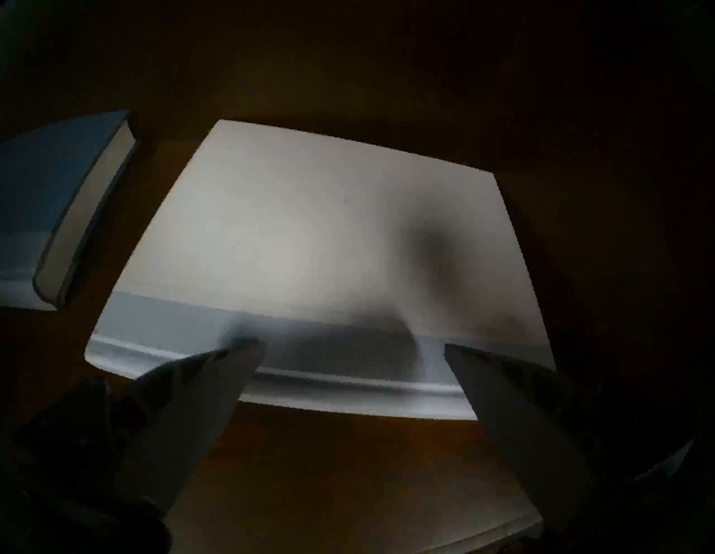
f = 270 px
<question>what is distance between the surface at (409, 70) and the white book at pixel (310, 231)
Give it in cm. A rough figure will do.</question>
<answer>15 cm</answer>
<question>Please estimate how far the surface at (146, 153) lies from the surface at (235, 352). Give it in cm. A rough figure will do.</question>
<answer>21 cm</answer>
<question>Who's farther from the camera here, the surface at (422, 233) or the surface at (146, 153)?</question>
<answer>the surface at (146, 153)</answer>
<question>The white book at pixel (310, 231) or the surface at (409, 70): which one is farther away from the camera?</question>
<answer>the surface at (409, 70)</answer>
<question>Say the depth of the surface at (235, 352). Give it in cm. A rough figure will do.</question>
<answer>9 cm</answer>
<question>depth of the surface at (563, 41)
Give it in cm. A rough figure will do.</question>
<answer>14 cm</answer>
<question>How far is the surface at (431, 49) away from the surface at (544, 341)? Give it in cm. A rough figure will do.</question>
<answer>21 cm</answer>
